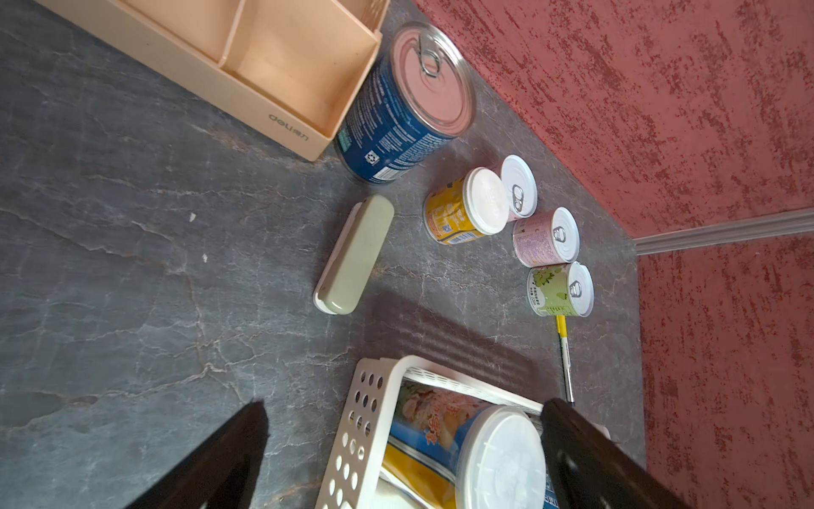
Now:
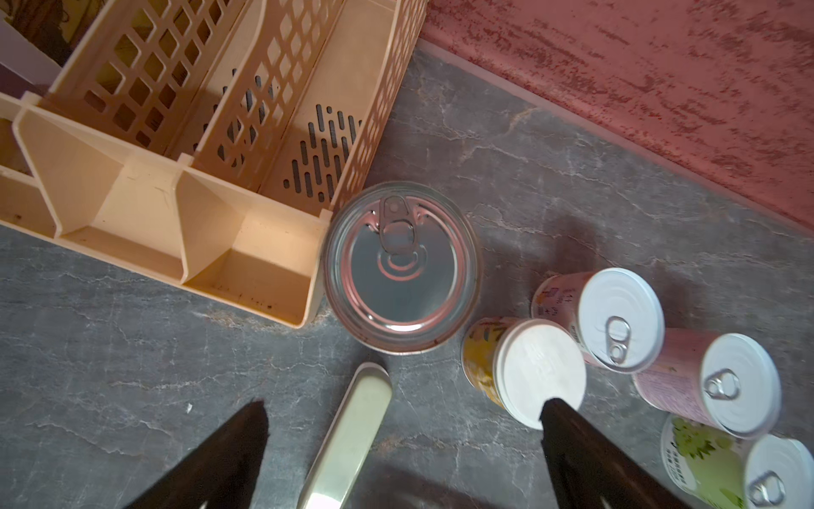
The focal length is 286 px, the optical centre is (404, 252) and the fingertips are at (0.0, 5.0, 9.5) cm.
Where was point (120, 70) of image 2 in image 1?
out of view
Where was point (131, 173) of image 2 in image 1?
out of view
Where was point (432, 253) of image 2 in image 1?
[449, 82]
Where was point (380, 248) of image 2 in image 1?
[419, 63]
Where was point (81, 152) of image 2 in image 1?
out of view
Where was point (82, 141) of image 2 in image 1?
out of view
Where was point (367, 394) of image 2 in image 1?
[378, 207]
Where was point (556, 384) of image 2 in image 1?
[496, 206]
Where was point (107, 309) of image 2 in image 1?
[73, 92]
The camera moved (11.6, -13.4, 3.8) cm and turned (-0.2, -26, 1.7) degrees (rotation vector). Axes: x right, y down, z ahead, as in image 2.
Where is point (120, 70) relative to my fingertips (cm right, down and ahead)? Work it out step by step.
Same point in image 1: out of view, so can't triangulate
Depth ~ 18.2 cm
Right of the camera ~ -18.2 cm
Down from the camera ~ -10.9 cm
Offset = (right, down, depth) - fingertips = (-18.2, -10.9, 18.2) - (0.0, 5.0, 9.5) = (-18.2, -15.9, 8.7) cm
Would closing now pinch that exact spot? no
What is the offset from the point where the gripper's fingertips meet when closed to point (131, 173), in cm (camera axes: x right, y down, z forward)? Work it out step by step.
Same point in image 1: out of view, so can't triangulate
Depth ~ 20.5 cm
Right of the camera ~ -19.7 cm
Down from the camera ~ -5.3 cm
Offset = (right, down, depth) - fingertips = (-19.7, -5.3, 20.5) - (0.0, 5.0, 9.5) = (-19.7, -10.3, 11.0) cm
Would closing now pinch that exact spot? no
